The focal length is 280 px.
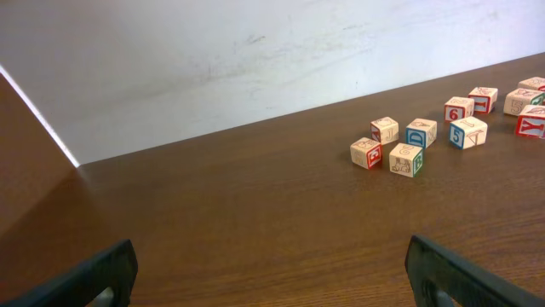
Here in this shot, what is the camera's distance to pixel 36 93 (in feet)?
1.951

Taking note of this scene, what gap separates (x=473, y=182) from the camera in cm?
31.8

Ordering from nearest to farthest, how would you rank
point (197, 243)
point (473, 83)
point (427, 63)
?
point (197, 243) → point (473, 83) → point (427, 63)

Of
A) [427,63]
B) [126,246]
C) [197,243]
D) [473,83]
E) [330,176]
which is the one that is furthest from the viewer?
[427,63]

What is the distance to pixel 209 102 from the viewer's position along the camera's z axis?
0.606 m

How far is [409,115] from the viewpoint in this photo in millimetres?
482

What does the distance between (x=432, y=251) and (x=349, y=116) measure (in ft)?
1.567

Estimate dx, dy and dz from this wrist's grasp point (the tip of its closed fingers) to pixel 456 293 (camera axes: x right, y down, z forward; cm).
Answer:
(4.7, 0.2, -2.6)

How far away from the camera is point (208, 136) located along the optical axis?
24.77 inches

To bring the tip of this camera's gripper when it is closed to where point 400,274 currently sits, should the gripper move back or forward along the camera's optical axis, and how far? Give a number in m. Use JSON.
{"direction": "forward", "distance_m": 0.154}

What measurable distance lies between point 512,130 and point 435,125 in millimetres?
102

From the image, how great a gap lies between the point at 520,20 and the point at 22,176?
1028 mm

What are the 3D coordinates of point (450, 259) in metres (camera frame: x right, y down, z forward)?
(0.049, 0.029, 0.075)

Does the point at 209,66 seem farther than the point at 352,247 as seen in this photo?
Yes

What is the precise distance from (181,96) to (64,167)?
1.129 feet

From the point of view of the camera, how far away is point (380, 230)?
11.62 inches

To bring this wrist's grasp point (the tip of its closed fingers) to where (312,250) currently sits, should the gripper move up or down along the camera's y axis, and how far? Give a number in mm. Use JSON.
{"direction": "down", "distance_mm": 69}

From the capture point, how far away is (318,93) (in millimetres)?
596

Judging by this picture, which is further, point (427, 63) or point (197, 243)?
point (427, 63)

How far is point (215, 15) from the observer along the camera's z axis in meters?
0.516

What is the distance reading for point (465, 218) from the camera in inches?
11.04

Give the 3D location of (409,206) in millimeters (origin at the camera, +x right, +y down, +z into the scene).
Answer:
(154, 60, 312)

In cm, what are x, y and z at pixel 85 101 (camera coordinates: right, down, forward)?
(-41.4, -11.5, 60.5)

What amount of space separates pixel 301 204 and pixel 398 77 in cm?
38.7

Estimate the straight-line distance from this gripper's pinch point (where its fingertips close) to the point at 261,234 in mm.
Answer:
249

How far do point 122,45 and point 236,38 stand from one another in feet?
0.748
